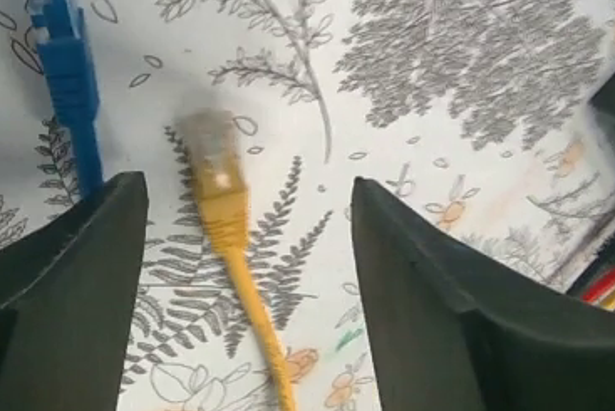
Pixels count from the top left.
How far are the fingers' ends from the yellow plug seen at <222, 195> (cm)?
Roughly 2.7 centimetres.
